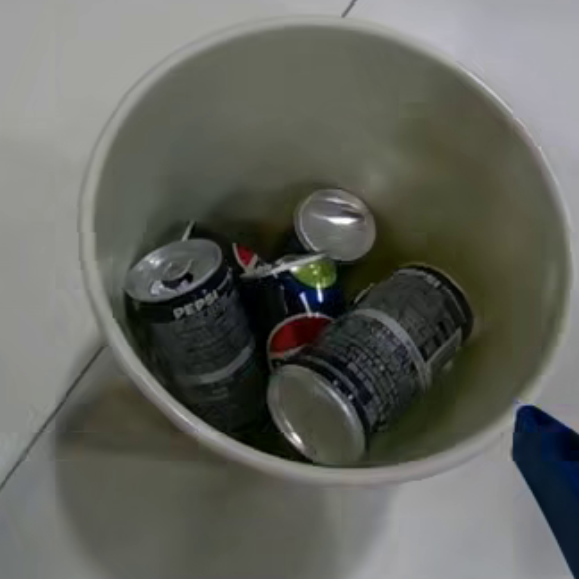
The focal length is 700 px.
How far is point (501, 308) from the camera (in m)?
0.332
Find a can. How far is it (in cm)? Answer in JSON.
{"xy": [367, 369], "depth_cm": 30.7}
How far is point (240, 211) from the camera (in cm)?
42.6
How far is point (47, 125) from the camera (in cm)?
54.7
